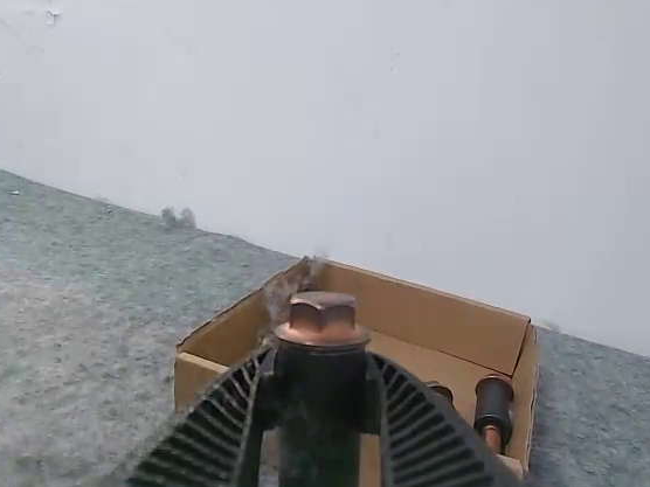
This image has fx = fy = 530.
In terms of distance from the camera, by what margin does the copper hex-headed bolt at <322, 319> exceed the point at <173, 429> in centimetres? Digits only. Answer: 2.1
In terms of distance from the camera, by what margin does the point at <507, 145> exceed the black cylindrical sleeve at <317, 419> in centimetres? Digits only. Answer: 30.1
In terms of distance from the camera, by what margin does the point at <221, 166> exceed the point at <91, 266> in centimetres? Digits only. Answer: 7.3
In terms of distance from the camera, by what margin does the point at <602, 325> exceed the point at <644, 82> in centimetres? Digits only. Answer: 6.1
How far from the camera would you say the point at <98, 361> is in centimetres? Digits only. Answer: 32.1
